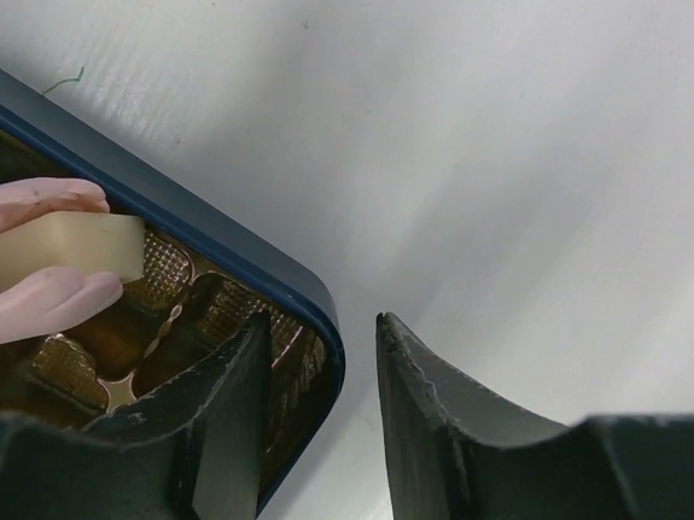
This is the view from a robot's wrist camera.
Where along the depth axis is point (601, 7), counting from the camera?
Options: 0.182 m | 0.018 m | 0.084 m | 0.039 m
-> 0.182 m
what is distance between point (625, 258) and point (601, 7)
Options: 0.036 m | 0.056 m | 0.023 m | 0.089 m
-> 0.089 m
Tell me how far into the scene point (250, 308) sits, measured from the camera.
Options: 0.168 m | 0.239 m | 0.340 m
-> 0.168 m
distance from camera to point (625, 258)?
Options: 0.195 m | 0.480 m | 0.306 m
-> 0.195 m
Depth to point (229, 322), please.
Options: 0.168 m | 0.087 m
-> 0.168 m
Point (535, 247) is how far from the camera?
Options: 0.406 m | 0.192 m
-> 0.192 m
